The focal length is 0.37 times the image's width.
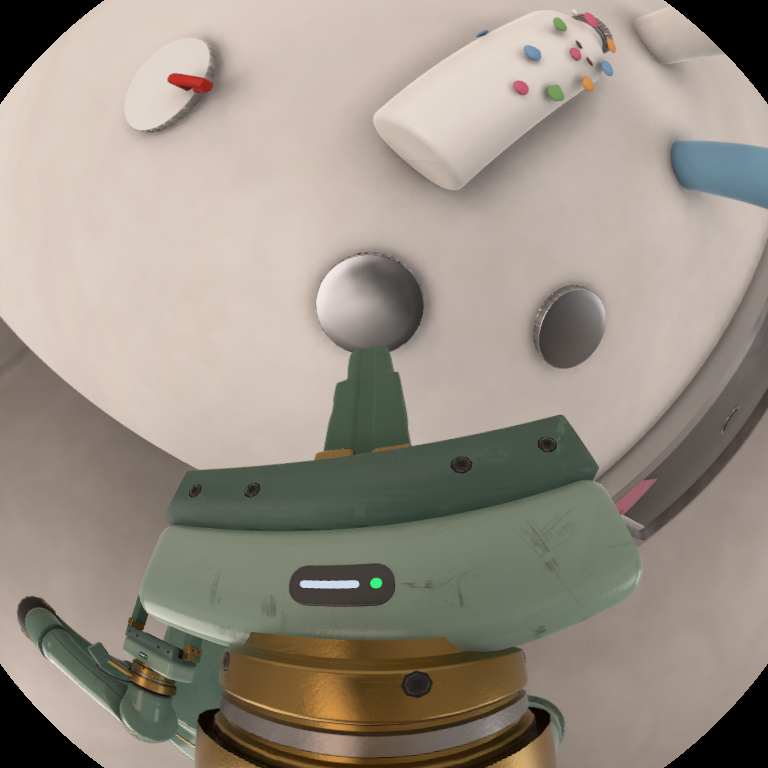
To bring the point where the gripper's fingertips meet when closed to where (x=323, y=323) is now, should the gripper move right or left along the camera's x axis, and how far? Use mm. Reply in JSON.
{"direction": "left", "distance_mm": 46}

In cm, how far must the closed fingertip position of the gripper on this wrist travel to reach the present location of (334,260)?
12.1

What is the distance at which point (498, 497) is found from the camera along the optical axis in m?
0.050

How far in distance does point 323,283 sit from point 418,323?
0.288ft

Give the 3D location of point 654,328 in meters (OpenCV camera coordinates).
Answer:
(0.359, -0.074, 0.254)

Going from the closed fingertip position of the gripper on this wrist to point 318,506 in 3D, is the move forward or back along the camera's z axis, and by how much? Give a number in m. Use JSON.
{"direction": "back", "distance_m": 0.096}

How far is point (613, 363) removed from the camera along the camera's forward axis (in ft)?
0.930

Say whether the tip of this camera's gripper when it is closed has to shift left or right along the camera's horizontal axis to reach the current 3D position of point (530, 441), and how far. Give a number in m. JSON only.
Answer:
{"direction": "right", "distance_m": 0.040}

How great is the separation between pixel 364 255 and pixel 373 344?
0.079 meters

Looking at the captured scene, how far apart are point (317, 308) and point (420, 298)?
0.286 ft

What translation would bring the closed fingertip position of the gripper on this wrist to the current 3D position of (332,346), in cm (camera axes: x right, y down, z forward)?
(-4.3, -2.5, 11.4)

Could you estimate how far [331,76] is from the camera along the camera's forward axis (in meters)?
0.129

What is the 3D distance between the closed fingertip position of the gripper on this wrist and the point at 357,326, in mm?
101

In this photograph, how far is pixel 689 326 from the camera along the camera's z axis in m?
0.249

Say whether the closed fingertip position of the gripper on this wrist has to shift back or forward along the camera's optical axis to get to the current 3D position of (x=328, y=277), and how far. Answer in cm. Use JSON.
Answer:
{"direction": "forward", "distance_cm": 6.6}

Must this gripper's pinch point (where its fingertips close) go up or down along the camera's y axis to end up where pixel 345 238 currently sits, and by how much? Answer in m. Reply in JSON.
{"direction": "up", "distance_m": 0.108}

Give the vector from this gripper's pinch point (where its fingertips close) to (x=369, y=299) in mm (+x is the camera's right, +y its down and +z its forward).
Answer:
(-6, -59, 78)

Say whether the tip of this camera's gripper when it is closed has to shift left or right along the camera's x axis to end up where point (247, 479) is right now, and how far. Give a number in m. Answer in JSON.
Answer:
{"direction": "left", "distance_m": 0.029}

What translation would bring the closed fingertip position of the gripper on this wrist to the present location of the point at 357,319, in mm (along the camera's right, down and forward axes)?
(-17, -44, 88)

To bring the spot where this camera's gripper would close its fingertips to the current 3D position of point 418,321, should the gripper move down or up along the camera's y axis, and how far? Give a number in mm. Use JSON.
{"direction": "up", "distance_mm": 43}
